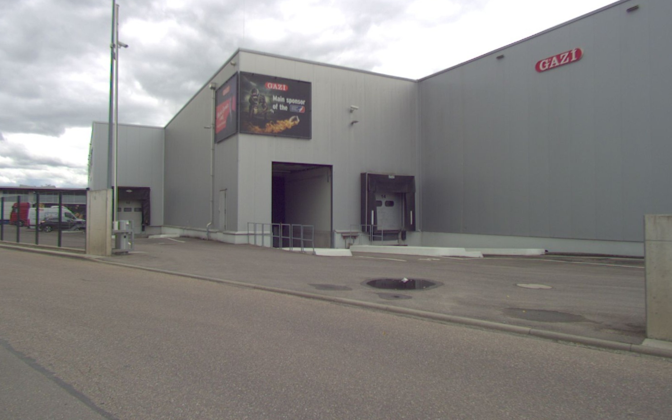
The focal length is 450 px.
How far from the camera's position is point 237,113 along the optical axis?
2185 cm

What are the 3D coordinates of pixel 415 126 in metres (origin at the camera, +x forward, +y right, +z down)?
(27.58, 4.80, -4.93)

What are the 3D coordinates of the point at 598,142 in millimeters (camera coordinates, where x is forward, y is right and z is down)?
(18508, 10361, -2602)

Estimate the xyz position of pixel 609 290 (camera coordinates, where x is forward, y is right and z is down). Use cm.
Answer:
(887, 512, 146)

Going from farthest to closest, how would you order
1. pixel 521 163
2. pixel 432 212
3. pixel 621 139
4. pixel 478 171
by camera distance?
pixel 432 212 → pixel 478 171 → pixel 521 163 → pixel 621 139

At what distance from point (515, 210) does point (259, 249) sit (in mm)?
12133

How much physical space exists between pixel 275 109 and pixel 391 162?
7.72m

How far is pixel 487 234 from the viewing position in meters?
23.1

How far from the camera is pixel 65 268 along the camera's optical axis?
1165 centimetres

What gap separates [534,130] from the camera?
21.0m

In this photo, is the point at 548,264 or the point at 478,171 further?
the point at 478,171

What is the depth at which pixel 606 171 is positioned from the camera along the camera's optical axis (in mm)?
18272

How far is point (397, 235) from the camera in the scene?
26.8m

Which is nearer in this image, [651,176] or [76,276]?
[76,276]

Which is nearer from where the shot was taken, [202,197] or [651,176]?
[651,176]

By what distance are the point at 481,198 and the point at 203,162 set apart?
1659cm

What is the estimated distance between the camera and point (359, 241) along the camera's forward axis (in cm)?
2515

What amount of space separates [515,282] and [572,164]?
38.6 ft

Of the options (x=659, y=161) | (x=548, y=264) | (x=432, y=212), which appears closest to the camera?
(x=548, y=264)

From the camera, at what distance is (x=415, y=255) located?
58.3ft

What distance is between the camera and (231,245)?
2111cm

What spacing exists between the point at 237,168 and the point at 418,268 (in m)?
12.4

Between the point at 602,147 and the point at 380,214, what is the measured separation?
37.9 ft
